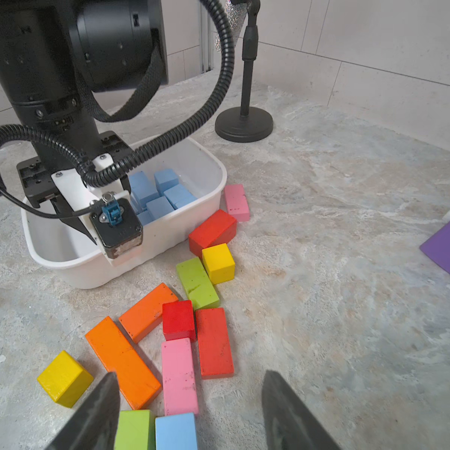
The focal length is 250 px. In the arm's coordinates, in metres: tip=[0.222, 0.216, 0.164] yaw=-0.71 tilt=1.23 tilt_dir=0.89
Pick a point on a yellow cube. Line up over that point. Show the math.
Yellow cube: pixel (64, 380)
Going straight down, the gripper lands at: (204, 445)
Error right in the image ≈ -0.120 m
Error up in the image ≈ 0.040 m
Image right, in the arm's axes = (cos(yaw), sin(yaw)) = (cos(-0.71), sin(-0.71)) = (0.758, -0.652)
Image up, in the arm's axes = (-sin(yaw), cos(yaw)) = (0.652, 0.758)
Move = error right × image right + error up × image up = -0.120 × (0.758, -0.652) + 0.040 × (0.652, 0.758) = (-0.065, 0.109) m
Goal = tip + move = (0.222, 0.216) + (-0.065, 0.109) = (0.157, 0.325) m
Distance to move = √((-0.065)² + 0.109²) = 0.127 m
Lined up before the move (within 0.02 m)? 0.127 ≥ 0.02, so no
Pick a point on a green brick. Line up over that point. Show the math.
Green brick: pixel (199, 289)
Going straight down, the gripper lands at: (204, 445)
Error right in the image ≈ -0.001 m
Error up in the image ≈ 0.126 m
Image right, in the arm's axes = (cos(yaw), sin(yaw)) = (cos(-0.71), sin(-0.71)) = (0.758, -0.652)
Image up, in the arm's axes = (-sin(yaw), cos(yaw)) = (0.652, 0.758)
Move = error right × image right + error up × image up = -0.001 × (0.758, -0.652) + 0.126 × (0.652, 0.758) = (0.081, 0.096) m
Goal = tip + move = (0.222, 0.216) + (0.081, 0.096) = (0.303, 0.312) m
Distance to move = √(0.081² + 0.096²) = 0.126 m
Lined up before the move (within 0.02 m)? 0.126 ≥ 0.02, so no
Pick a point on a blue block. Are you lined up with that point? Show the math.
Blue block: pixel (174, 428)
Going straight down, the gripper lands at: (204, 445)
Error right in the image ≈ -0.021 m
Error up in the image ≈ 0.007 m
Image right, in the arm's axes = (cos(yaw), sin(yaw)) = (cos(-0.71), sin(-0.71)) = (0.758, -0.652)
Image up, in the arm's axes = (-sin(yaw), cos(yaw)) = (0.652, 0.758)
Move = error right × image right + error up × image up = -0.021 × (0.758, -0.652) + 0.007 × (0.652, 0.758) = (-0.011, 0.019) m
Goal = tip + move = (0.222, 0.216) + (-0.011, 0.019) = (0.211, 0.235) m
Distance to move = √((-0.011)² + 0.019²) = 0.022 m
Lined up (within 0.02 m)? 0.022 ≥ 0.02, so no
